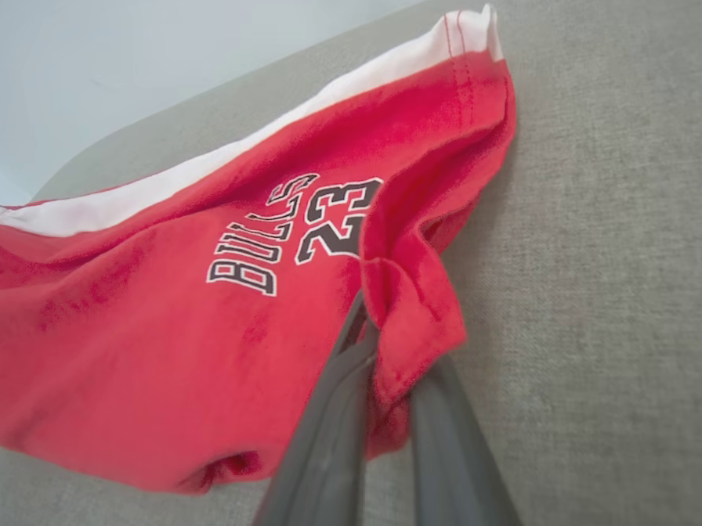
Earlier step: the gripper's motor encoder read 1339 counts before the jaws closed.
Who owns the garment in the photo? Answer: The photo can't show who owns it.
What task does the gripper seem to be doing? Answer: Picking up or folding a garment.
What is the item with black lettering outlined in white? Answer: It is a red piece of clothing with a white band along one edge.
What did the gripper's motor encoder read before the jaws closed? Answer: 1339 counts.
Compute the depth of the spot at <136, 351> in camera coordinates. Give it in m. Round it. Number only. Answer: 0.15
